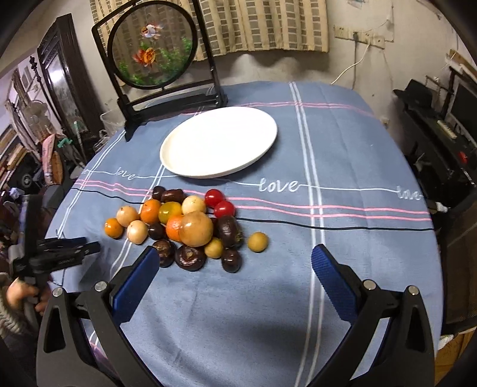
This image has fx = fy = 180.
The real-world width of the larger tan round fruit at (196,230) is close to 0.042 metres.
Of the larger tan round fruit at (196,230) and the white oval plate at (216,143), the shallower in depth is the larger tan round fruit.
The 3D distance between the white oval plate at (216,143) and the larger tan round fruit at (196,230) comes to 0.245 metres.
From the lens, the dark fruit at (189,258) is about 0.228 metres away.
